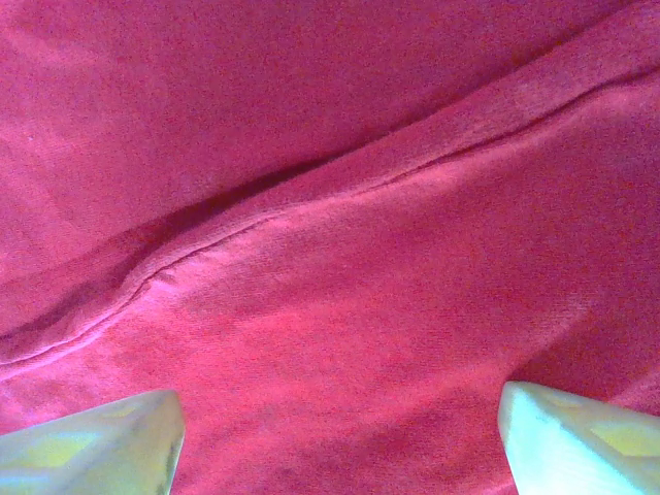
Find the depth of the spot at pixel [264, 29]. I need it in m. A rough figure will do. Just the number. 0.08
what depth is the spot at pixel [240, 378] at
I need it in m. A rough figure will do. Just the number. 0.12
i need the depth for the spot at pixel [565, 218]
I need it in m. A rough figure will do. Just the number. 0.08
Using depth, how far is the spot at pixel [553, 221] from the spot at pixel [264, 29], in m? A rough figure will do. Just the number. 0.07
